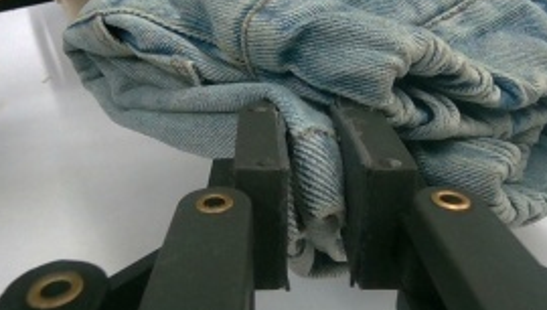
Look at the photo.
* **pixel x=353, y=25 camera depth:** 9.8 cm
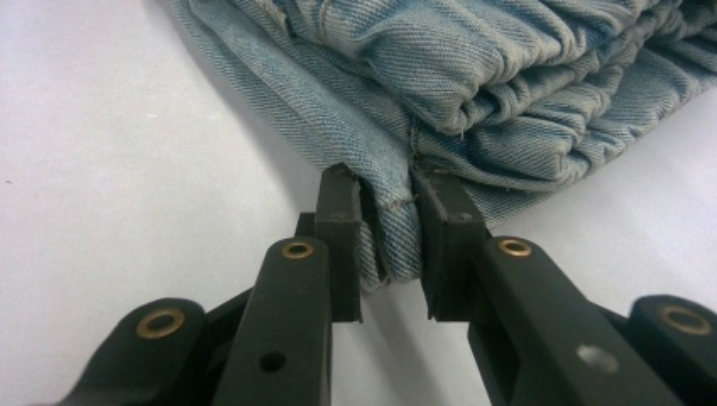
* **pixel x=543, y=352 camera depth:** 4.8 cm
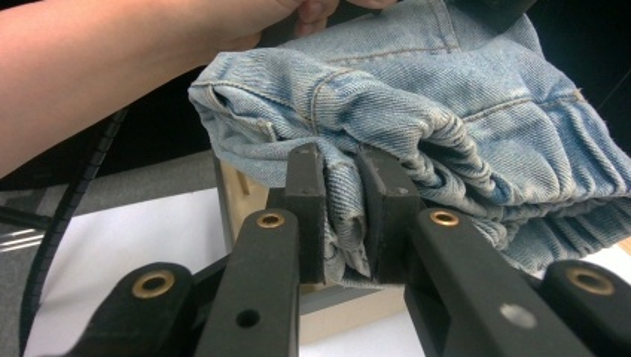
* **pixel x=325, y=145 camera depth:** 10.6 cm
